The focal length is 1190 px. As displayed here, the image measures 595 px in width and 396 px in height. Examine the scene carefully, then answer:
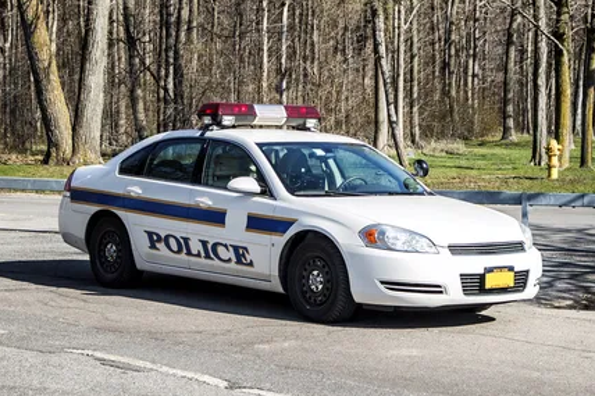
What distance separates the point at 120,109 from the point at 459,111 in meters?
19.1

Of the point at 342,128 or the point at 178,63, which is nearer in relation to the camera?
the point at 178,63

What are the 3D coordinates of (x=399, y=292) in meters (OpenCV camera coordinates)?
(0.78, 0.72, 9.03)

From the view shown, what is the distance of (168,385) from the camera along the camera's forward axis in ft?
23.7

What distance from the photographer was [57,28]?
65.1 m

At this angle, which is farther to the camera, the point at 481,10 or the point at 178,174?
the point at 481,10

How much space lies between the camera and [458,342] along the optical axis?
8796mm

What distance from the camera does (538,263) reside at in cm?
967

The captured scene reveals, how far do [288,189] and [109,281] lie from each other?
7.61 ft

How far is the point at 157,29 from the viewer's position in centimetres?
5734

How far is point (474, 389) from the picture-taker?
7203mm

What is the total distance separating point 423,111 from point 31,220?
36.9 m

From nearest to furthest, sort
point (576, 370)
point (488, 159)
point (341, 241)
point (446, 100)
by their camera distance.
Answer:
1. point (576, 370)
2. point (341, 241)
3. point (488, 159)
4. point (446, 100)

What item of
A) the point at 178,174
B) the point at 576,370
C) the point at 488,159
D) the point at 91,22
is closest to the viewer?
the point at 576,370

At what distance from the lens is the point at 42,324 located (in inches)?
369

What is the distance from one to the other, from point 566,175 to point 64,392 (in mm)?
24175

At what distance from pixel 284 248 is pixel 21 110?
134 ft

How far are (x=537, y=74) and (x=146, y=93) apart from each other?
932 inches

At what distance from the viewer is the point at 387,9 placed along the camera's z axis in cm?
3806

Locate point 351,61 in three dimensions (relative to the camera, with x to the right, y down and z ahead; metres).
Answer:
(2.49, -6.34, 55.28)

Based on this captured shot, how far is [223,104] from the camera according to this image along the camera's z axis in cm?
1112

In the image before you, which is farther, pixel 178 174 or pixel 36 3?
pixel 36 3

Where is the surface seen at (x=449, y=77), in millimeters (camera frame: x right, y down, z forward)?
(7911, -6286, 61688)
